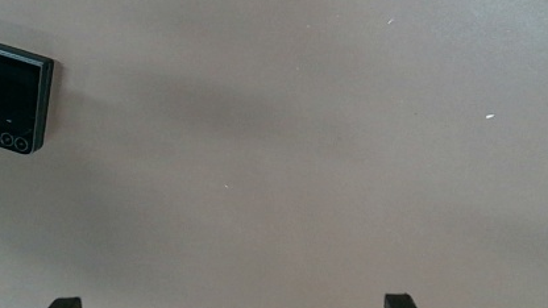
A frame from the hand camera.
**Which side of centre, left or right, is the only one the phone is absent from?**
right

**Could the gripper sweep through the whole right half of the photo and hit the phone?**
no

